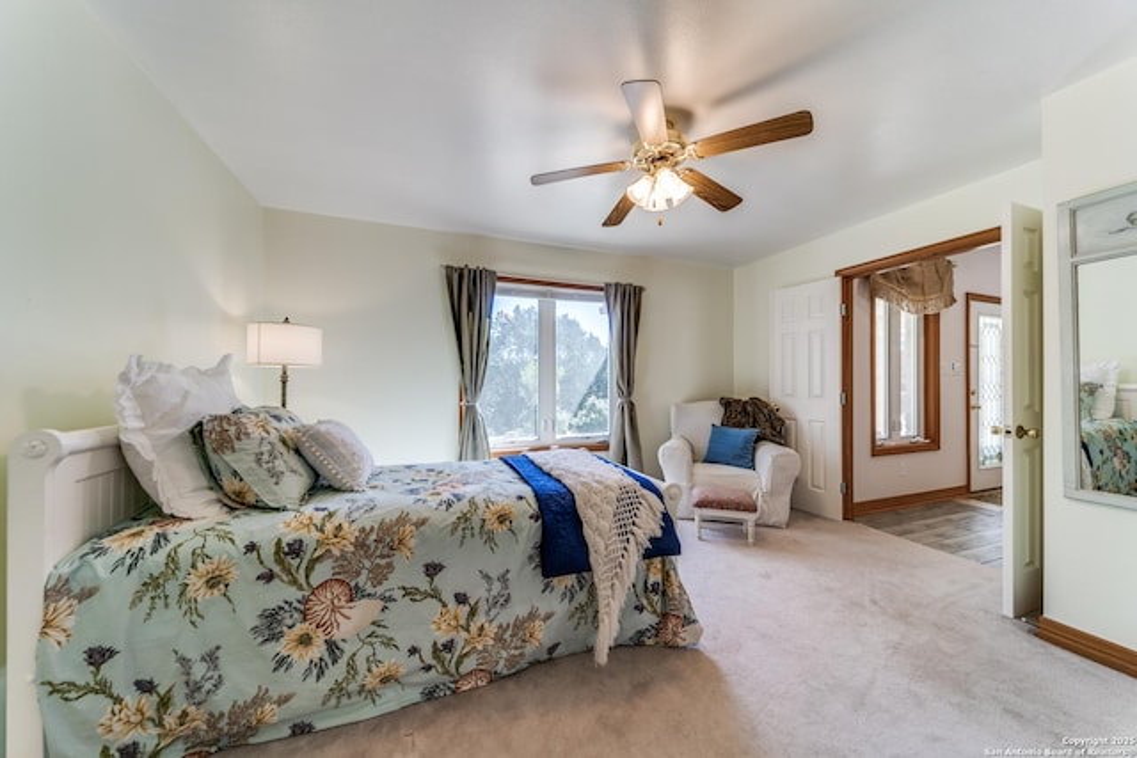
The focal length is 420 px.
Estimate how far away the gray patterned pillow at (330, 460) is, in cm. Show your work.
Edges: (313, 421), (361, 490)
True size ≈ 34.1 cm
Size in pixels = √((361 - 313)² + (490 - 421)²) = 84 px
Depth = focal length · true size / size in pixels = 420 · 34.1 / 84 = 170.5 cm
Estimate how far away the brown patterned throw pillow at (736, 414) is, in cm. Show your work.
Edges: (720, 421), (753, 421)
True size ≈ 31.3 cm
Size in pixels = 753 - 720 = 33 px
Depth = focal length · true size / size in pixels = 420 · 31.3 / 33 = 398.4 cm
